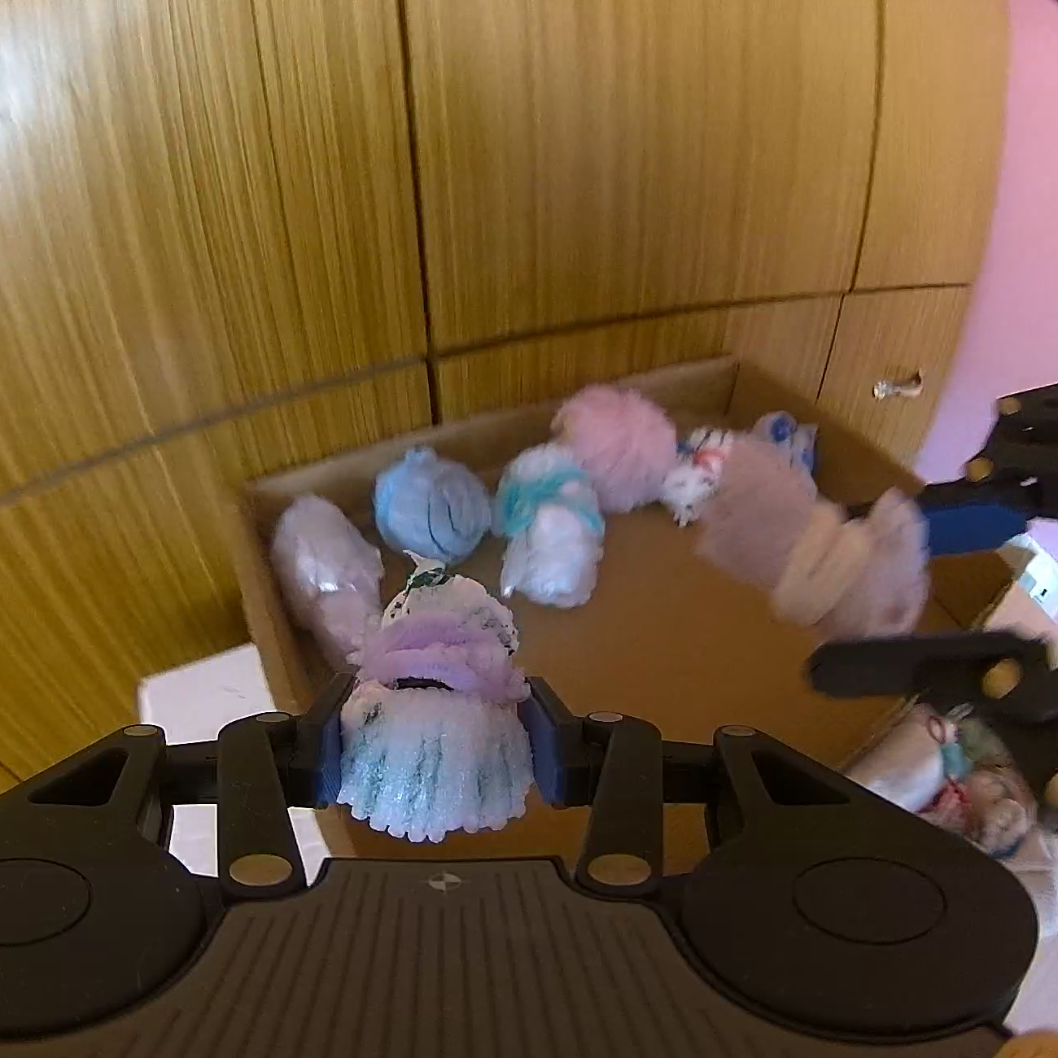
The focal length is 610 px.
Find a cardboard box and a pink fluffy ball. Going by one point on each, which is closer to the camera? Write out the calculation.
Cardboard box: pixel (673, 644), depth ≈ 25.5 cm
Pink fluffy ball: pixel (618, 435), depth ≈ 29.2 cm
Compare the depths: 25.5 < 29.2
Closer: cardboard box
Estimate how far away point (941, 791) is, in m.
0.157
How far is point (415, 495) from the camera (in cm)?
26.3
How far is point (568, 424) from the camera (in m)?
0.295
